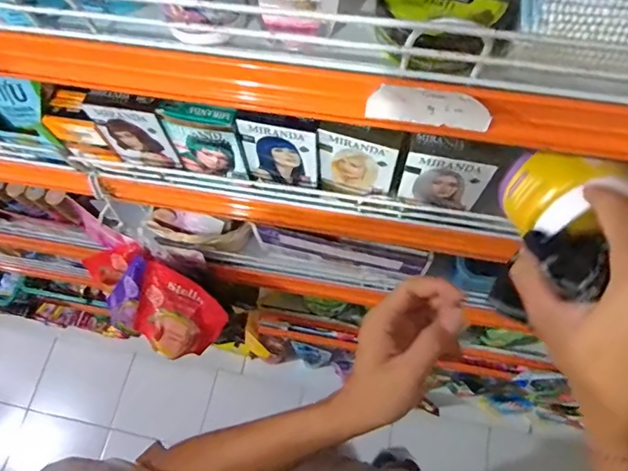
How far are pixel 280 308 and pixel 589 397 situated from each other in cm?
68.8

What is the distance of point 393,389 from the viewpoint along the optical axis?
1.135 ft

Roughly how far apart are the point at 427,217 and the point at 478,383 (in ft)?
3.273

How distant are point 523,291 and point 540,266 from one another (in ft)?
0.072

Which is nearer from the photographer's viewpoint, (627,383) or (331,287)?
(627,383)

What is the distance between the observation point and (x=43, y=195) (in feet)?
2.225

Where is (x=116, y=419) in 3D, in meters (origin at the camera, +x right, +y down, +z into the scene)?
(-0.658, 0.613, 1.500)

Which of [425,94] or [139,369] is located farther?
[139,369]

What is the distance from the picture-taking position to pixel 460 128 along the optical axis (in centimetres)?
29.0

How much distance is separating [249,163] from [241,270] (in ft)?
0.843

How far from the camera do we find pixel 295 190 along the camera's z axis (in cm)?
43.6

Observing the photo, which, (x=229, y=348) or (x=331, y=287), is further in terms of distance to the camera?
(x=229, y=348)

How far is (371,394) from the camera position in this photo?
0.361 metres

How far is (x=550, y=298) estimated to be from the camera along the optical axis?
0.310 meters

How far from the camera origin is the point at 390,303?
36.8 centimetres

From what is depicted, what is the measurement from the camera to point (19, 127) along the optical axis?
0.460 m

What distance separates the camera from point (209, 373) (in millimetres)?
1455

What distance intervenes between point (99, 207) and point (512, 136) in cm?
43.9

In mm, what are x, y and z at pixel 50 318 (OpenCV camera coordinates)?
(-849, 267, 1444)

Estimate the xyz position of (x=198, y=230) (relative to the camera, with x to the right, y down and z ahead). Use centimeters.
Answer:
(-15.6, -0.7, 60.5)

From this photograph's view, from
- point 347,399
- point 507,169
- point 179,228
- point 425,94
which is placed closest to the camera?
point 425,94

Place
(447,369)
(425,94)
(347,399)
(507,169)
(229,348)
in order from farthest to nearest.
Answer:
(229,348) > (447,369) > (347,399) > (507,169) > (425,94)

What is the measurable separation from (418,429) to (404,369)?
130.3 cm
